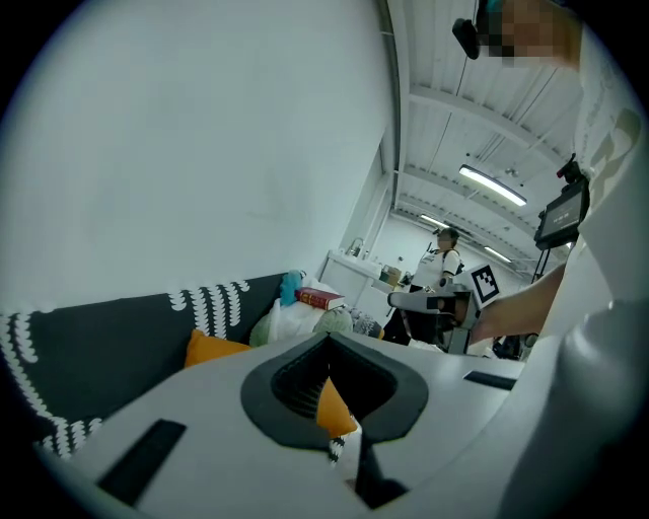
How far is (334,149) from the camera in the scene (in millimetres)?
822

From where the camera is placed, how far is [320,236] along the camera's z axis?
1.164 meters

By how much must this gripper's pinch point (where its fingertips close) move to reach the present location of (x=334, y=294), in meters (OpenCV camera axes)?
(0.042, 0.152, 0.712)

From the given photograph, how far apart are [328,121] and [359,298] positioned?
1.343 metres

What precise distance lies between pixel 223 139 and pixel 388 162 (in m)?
3.102

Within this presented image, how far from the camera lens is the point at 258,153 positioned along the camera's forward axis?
17.40 inches

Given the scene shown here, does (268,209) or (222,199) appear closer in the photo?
(222,199)

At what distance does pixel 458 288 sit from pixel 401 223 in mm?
5238

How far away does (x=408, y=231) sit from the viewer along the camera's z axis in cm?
465.9

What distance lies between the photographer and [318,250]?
123.7cm

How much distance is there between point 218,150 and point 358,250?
6.779 feet

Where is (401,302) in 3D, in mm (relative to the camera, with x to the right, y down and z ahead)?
(127, 76, 235)

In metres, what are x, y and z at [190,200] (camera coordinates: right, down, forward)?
(-0.365, -0.155, 0.322)

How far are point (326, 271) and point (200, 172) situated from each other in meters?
1.260

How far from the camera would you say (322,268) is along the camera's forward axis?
150.3cm

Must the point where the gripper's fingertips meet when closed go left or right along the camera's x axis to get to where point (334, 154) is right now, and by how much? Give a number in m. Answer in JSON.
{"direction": "right", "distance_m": 0.049}

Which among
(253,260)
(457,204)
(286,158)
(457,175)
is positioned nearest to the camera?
(286,158)

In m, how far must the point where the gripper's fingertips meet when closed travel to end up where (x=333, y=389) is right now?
0.452

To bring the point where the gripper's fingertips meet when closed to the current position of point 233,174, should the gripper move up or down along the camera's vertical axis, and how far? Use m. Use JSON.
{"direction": "up", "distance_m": 0.312}

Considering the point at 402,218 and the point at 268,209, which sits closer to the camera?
the point at 268,209

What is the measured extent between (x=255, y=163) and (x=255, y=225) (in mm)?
234

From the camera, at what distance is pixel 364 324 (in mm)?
878

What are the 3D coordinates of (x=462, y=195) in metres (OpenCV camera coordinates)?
(2.808, -1.265, 2.365)

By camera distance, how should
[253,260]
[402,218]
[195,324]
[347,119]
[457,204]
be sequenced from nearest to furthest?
[195,324] → [253,260] → [347,119] → [457,204] → [402,218]

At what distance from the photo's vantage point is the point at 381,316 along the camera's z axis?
131.0cm

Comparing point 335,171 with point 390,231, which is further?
point 390,231

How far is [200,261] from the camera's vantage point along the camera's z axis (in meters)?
0.416
